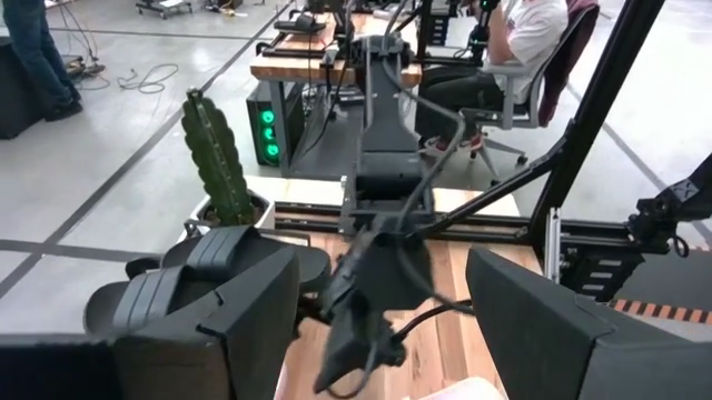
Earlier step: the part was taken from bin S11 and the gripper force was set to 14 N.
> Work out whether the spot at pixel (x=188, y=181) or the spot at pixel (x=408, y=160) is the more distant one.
the spot at pixel (x=188, y=181)
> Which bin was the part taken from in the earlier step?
Bin S11
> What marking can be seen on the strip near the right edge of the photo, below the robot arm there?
It has slanted stripes alternating between orange and black.
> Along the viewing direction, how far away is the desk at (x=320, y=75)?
roughly 1.65 m
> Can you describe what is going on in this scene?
A black robot arm is mounted at a wooden-topped workstation, with dark gripper jaws in the foreground and a potted cactus off to the left. Behind it, someone in a white shirt sits in an office chair near another bench, and another person's legs are visible at the upper left. The floor is pale grey with dark lines, and some cables lie on it.
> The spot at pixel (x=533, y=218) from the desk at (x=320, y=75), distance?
roughly 1.21 m
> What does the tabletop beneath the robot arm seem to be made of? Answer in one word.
Wood
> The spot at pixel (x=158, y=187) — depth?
roughly 2.34 m
